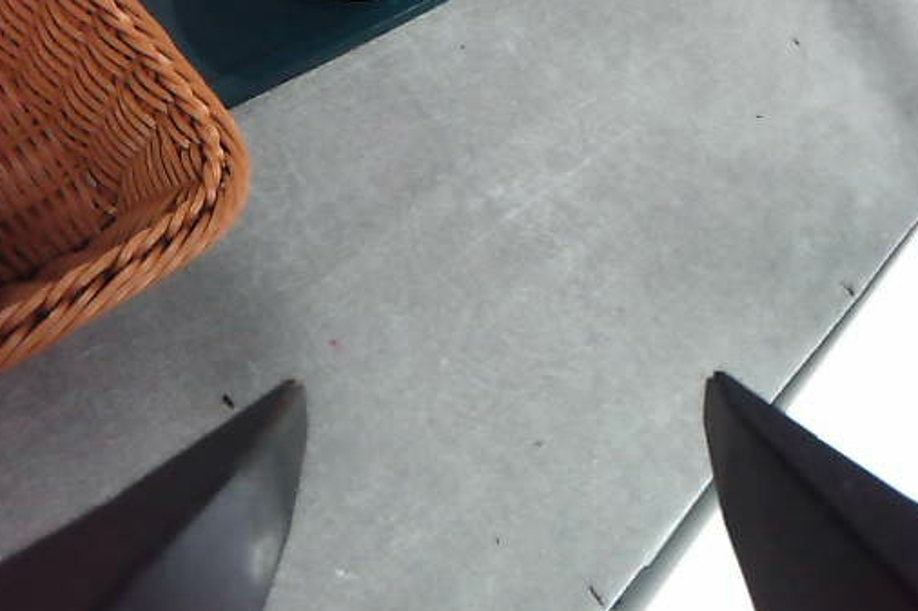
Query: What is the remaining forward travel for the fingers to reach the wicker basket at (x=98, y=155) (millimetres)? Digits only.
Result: 176
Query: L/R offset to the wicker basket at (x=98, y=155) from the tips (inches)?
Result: left by 5.8
